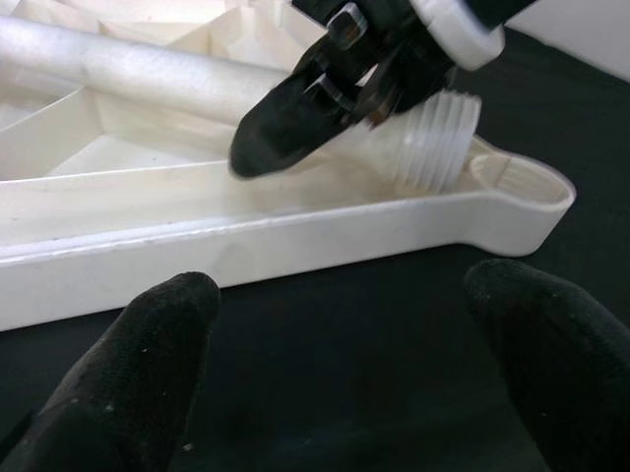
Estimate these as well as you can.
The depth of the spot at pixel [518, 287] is 8.1 cm.
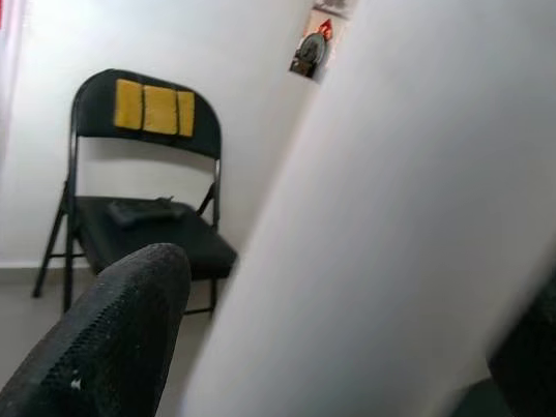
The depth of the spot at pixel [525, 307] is 6.9 cm.
